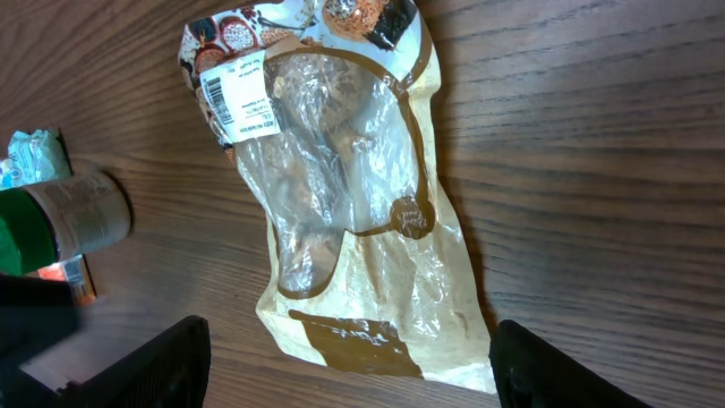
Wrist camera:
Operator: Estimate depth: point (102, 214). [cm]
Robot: 30.6 cm
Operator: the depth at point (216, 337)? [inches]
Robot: 12.8 in
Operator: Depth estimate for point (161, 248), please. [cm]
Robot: 32.5 cm
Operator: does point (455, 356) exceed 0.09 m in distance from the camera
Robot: yes
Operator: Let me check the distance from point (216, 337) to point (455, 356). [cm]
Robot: 22.5 cm
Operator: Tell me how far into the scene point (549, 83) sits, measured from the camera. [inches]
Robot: 5.6 in
